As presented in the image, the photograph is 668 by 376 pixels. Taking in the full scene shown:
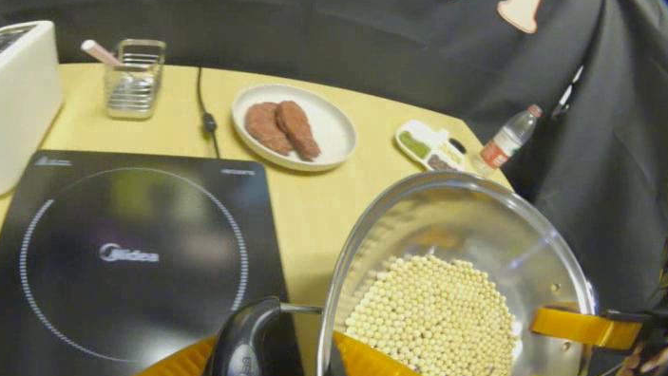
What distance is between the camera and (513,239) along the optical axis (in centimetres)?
25.6

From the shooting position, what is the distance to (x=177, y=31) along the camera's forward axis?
0.357 meters

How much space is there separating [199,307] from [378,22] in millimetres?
533

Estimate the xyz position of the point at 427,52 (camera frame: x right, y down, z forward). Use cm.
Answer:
(19.9, -30.5, 53.7)

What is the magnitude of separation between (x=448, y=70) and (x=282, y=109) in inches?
17.17

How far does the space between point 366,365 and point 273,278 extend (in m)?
0.132

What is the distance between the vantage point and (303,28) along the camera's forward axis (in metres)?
0.427

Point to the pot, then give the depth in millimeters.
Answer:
(450, 289), 235 millimeters

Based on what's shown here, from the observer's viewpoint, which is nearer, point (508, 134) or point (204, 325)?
point (204, 325)

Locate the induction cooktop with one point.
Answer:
(126, 261)

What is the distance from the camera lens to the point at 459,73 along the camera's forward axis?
1.990 ft

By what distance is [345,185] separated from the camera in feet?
1.150

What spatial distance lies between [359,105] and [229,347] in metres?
0.481

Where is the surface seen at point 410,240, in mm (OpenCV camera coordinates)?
(62, 47, 234)

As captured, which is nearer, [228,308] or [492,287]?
[228,308]

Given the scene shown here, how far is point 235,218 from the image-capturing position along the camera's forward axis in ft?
0.809

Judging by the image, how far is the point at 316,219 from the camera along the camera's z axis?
29.8cm

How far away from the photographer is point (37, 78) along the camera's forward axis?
18.6 cm

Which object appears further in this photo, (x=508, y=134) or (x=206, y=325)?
(x=508, y=134)
